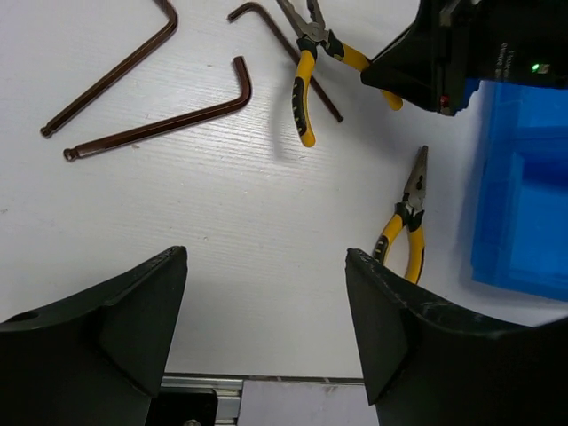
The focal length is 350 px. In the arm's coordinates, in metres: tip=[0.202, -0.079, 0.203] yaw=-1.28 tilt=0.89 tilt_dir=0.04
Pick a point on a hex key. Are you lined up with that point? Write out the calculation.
Hex key: pixel (161, 37)
Spot straight below the gripper: (215, 228)
Offset right in the picture ≈ -0.048 m
Offset up in the picture ≈ 0.172 m
Picture right, in the arm's axes = (cos(yaw), sin(yaw)) = (cos(-1.28), sin(-1.28)) = (0.287, -0.958)
Picture up, in the arm's axes = (-sin(yaw), cos(yaw)) = (0.958, 0.287)
Move = offset right × picture right + offset up × picture up = -0.048 × (0.287, -0.958) + 0.172 × (0.958, 0.287) = (0.151, 0.095) m
Goal = tip + move = (0.202, -0.079) + (0.151, 0.095) = (0.353, 0.016) m
Distance to move = √(0.151² + 0.095²) = 0.178 m
Lined up (within 0.02 m)? 0.178 ≥ 0.02, so no
